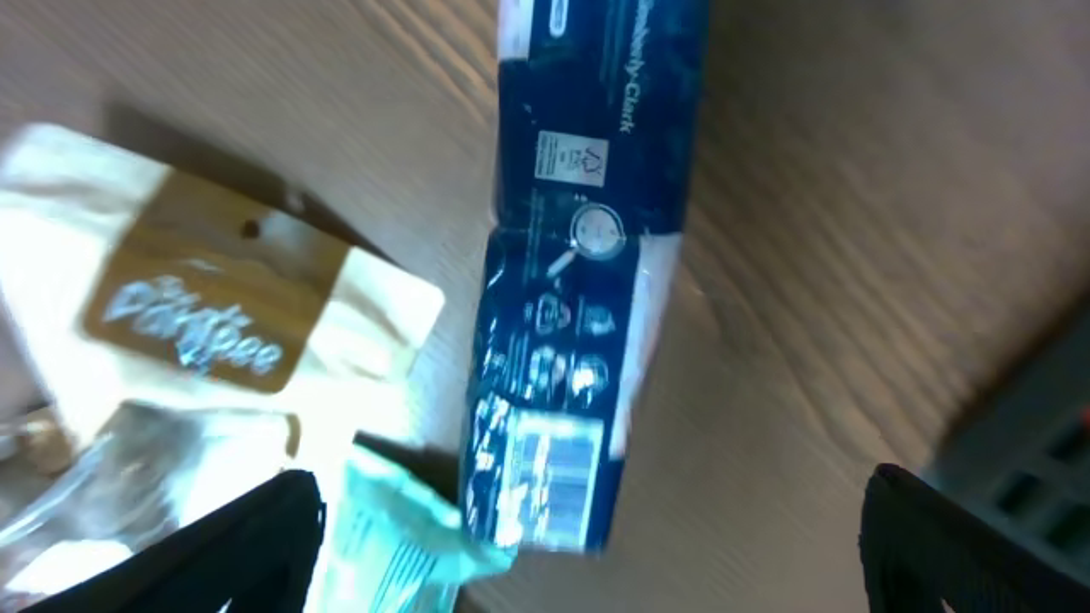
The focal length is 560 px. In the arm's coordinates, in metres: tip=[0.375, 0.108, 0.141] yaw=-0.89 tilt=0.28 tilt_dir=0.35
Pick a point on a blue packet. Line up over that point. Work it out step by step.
Blue packet: pixel (579, 307)
Spot straight below the gripper: (520, 364)
Gap right in the image ≈ 0.019 m
Gap up in the image ≈ 0.018 m
Image right, in the arm's axes = (cos(yaw), sin(yaw)) = (cos(-0.89), sin(-0.89)) = (0.629, -0.777)
Image up, in the arm's axes = (-sin(yaw), cos(yaw)) = (0.777, 0.629)
Move = gap right * image right + gap up * image up = 0.019 * (0.629, -0.777) + 0.018 * (0.777, 0.629) = (0.026, -0.003) m
New position = tip + move = (0.375, 0.108) + (0.026, -0.003) = (0.401, 0.105) m
Distance to move = sqrt(0.026^2 + (-0.003)^2) = 0.026 m
Lined up before the move (within 0.02 m)? 0.026 >= 0.02, so no
